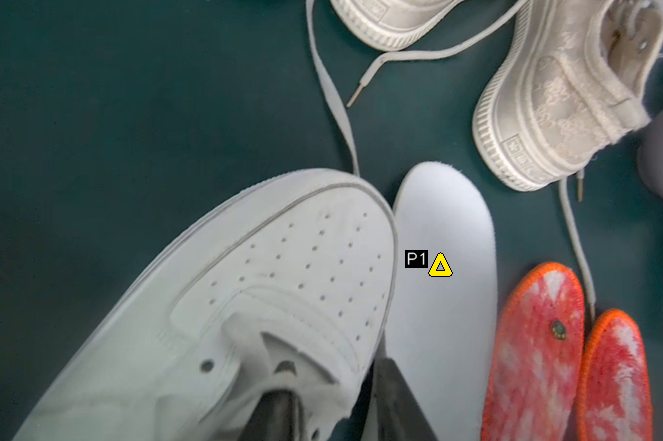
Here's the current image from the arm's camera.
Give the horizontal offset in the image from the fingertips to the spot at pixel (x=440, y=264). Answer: right 6.2 cm
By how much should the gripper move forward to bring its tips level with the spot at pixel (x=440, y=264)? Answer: 10.0 cm
